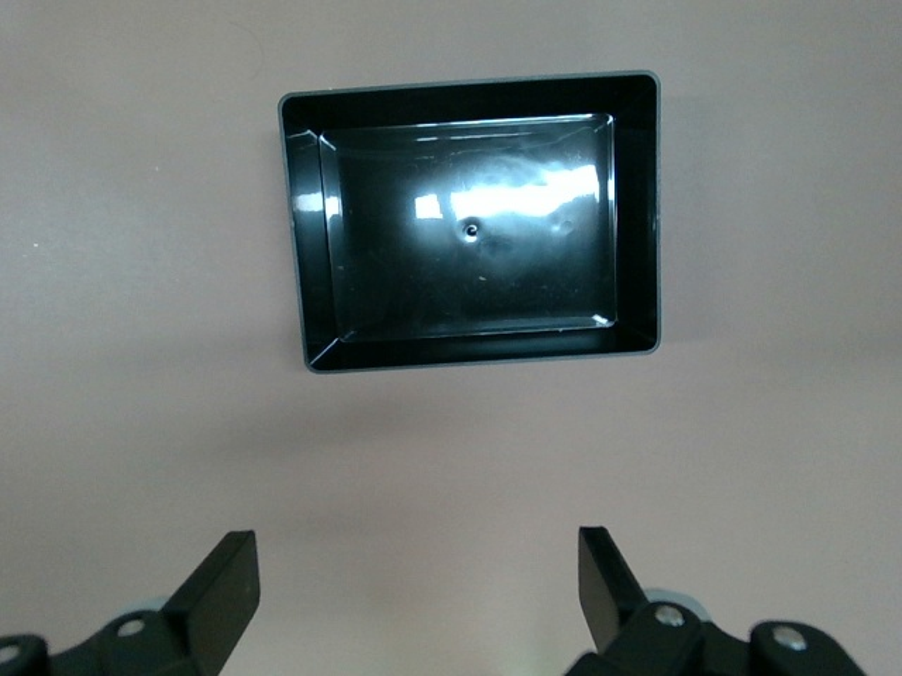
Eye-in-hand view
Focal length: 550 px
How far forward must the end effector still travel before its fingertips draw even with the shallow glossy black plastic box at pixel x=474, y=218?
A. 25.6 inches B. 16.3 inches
B. 16.3 inches
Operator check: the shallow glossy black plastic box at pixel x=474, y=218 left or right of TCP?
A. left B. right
B. right
